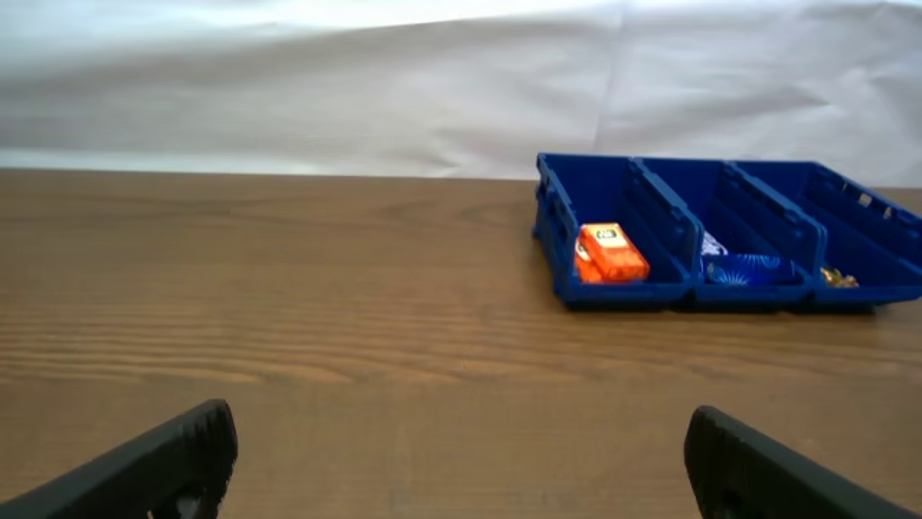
Q: Is the blue three-compartment tray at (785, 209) within a radius of 60 cm around the gripper fingertips? Answer in JSON.
A: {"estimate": true}
